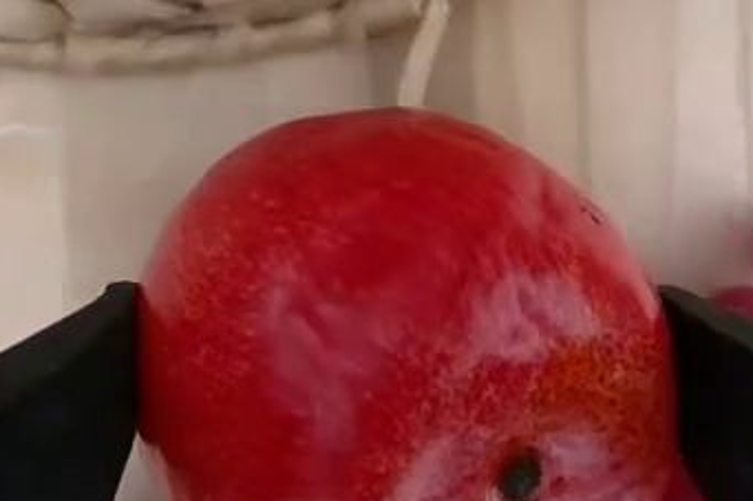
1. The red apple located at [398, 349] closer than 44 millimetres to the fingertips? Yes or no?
Yes
